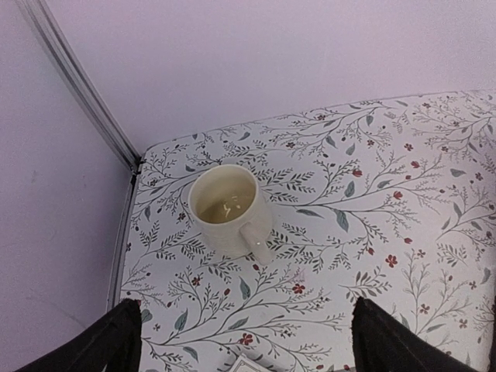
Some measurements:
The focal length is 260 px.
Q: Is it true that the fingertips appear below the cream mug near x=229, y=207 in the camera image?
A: yes
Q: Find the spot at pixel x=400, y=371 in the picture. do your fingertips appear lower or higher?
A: higher
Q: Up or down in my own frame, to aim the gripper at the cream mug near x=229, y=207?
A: down
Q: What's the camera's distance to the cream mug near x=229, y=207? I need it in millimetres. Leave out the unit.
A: 384
